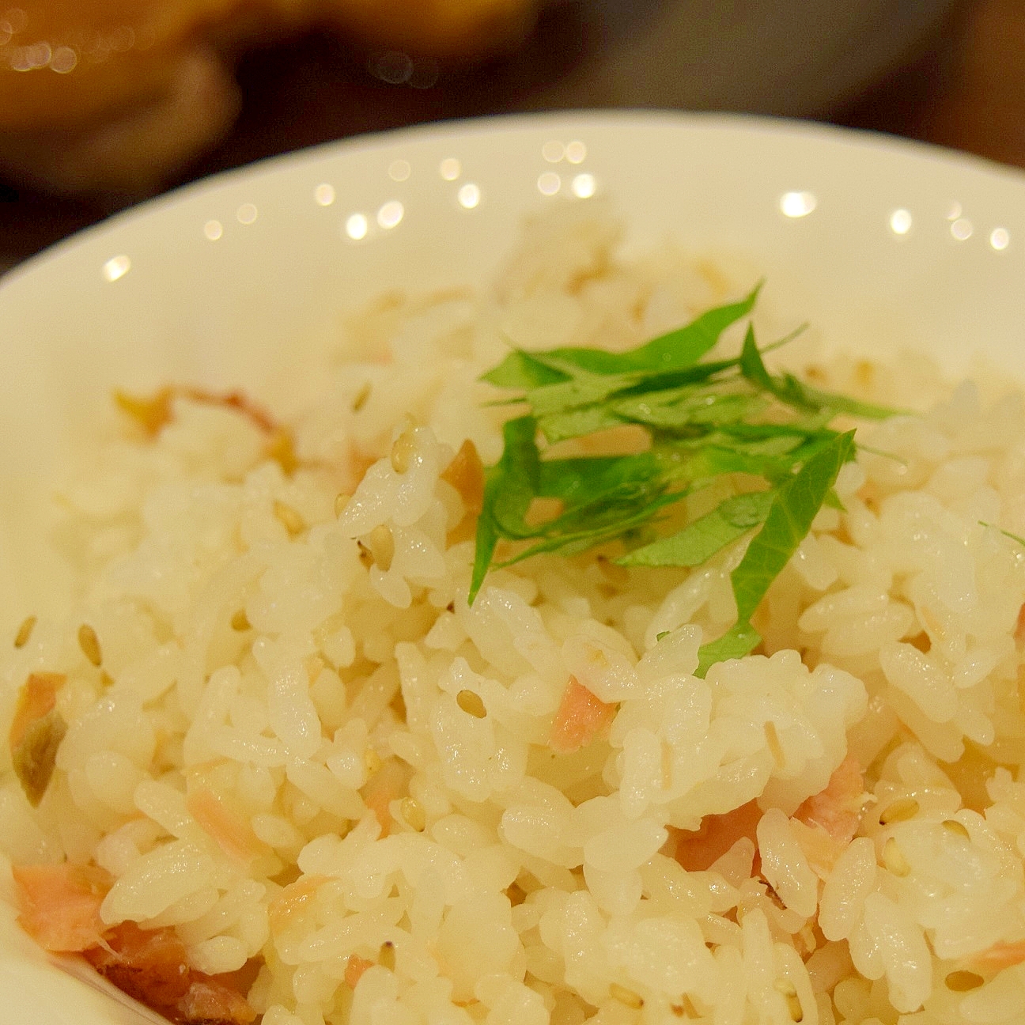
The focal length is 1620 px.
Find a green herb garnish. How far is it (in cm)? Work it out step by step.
Location: (672, 460)
Opposite edges: (488, 470), (890, 414)
Apparent size = √((890 − 488)² + (470 − 414)²) = 406 px
True size ≈ 3.9 cm
Distance from the camera = focal length × true size / apparent size = 1620 × 3.9 / 406 = 15.6 cm
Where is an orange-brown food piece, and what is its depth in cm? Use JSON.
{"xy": [144, 963], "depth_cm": 13.9}
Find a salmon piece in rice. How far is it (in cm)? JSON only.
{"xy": [579, 719], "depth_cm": 14.0}
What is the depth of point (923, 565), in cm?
15.0
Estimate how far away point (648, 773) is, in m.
0.13
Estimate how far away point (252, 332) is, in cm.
20.3
